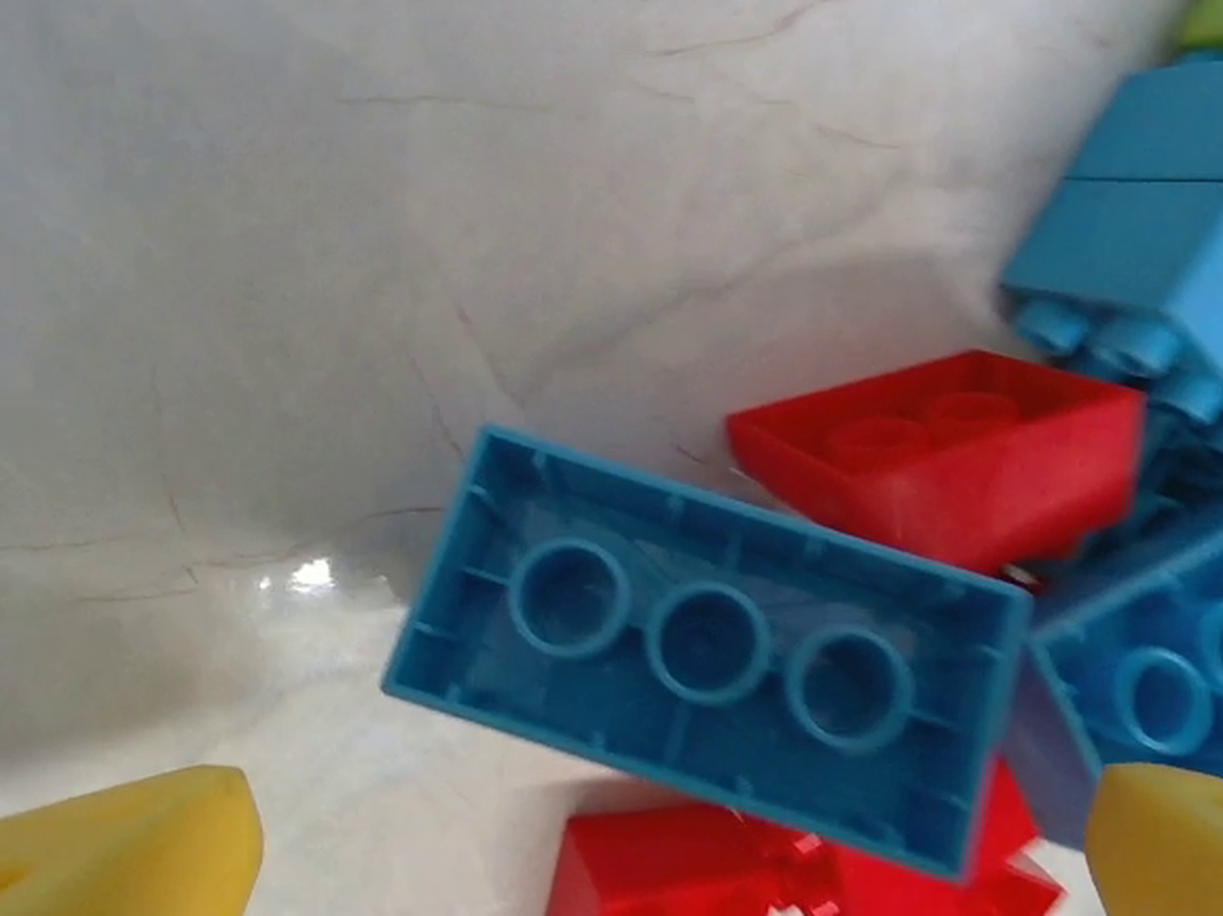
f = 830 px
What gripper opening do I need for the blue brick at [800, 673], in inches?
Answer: 1.2 inches
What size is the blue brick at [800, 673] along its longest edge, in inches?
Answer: 2.5 inches
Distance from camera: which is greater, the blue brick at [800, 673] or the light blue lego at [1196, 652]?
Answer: The light blue lego
